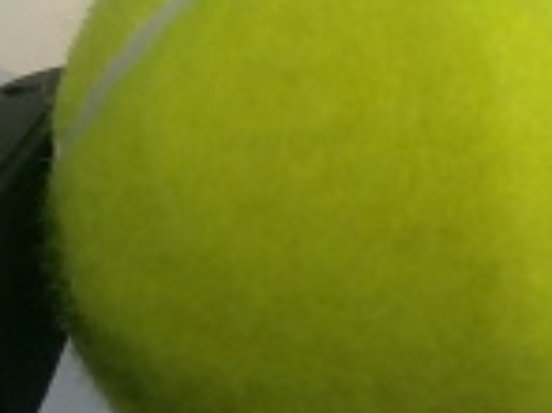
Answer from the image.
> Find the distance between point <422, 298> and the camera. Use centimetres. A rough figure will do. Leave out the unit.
6
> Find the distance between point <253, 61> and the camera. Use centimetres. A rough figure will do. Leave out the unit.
7
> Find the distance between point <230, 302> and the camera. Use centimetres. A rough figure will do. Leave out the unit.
7
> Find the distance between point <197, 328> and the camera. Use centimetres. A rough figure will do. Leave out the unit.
7
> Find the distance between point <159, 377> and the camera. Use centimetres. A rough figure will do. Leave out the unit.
7
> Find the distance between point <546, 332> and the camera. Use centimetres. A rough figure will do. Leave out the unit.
7
